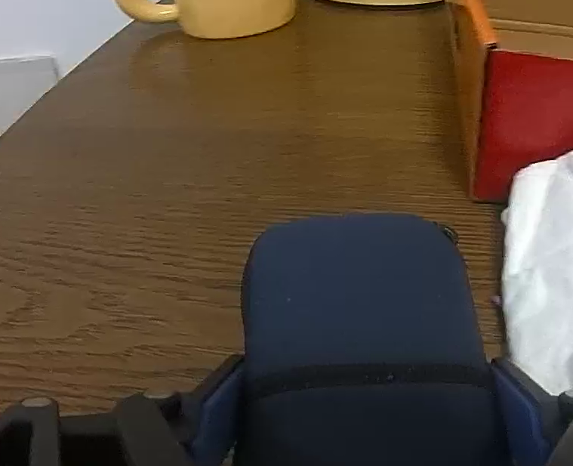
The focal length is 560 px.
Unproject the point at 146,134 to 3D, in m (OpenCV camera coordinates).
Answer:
(-0.078, -0.054, 0.301)

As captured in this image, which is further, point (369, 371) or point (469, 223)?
point (469, 223)

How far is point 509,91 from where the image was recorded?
18.9 centimetres

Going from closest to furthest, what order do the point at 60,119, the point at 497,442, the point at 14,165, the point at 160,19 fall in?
the point at 497,442
the point at 14,165
the point at 60,119
the point at 160,19

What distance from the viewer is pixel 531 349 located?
15.3cm

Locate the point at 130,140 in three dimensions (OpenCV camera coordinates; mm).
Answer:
(-86, -49, 297)

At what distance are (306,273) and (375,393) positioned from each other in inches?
1.69

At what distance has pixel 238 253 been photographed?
220mm

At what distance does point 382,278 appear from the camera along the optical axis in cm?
15.1

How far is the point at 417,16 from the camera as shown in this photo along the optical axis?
410 millimetres

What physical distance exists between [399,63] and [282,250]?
0.22 metres

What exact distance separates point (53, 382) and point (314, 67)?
9.76 inches

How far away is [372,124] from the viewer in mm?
285

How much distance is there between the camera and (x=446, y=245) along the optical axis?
0.521ft

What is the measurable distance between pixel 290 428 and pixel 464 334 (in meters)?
0.05

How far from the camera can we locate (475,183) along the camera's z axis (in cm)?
22.2

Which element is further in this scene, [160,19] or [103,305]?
[160,19]

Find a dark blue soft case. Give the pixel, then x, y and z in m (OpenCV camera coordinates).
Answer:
(361, 314), at (0.019, 0.021, 0.143)
